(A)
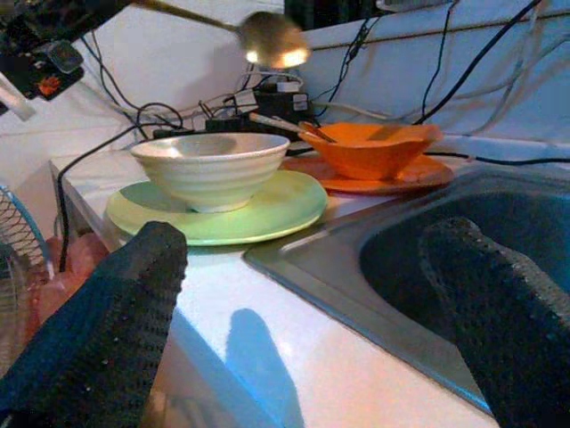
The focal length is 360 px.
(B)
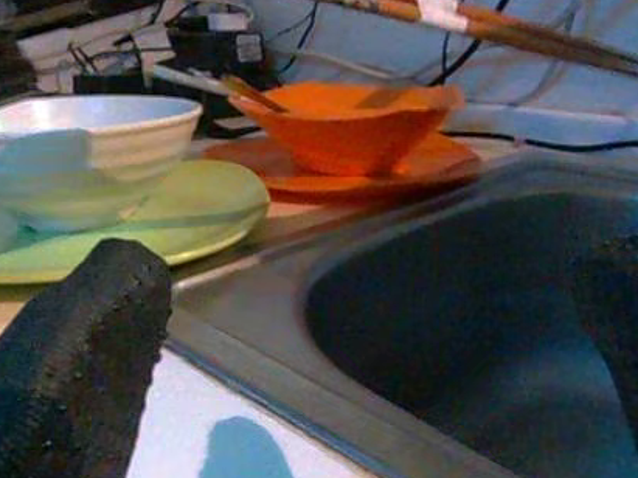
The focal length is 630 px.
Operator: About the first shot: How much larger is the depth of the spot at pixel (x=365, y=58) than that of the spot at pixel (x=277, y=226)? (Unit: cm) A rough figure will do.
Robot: Around 38 cm.
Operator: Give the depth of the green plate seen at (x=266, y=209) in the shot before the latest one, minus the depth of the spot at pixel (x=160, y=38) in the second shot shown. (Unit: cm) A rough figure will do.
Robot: -44 cm.
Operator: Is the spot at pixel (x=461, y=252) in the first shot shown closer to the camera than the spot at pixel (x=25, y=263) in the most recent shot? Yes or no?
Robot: Yes.
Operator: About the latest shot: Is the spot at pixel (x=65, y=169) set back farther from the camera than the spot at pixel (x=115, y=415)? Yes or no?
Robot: Yes.
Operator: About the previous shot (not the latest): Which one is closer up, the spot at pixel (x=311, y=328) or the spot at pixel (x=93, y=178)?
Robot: The spot at pixel (x=311, y=328).
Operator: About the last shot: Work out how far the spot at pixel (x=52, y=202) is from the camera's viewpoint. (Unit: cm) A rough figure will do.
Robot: Around 33 cm.
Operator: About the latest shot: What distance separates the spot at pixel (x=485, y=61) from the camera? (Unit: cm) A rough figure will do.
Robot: Around 62 cm.
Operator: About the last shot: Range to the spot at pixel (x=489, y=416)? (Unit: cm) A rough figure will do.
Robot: Around 46 cm.
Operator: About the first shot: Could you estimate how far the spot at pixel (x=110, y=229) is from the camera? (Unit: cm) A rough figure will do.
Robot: Around 35 cm.
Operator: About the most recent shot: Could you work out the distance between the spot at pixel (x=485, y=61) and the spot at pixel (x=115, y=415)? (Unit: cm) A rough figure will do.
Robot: Around 61 cm.
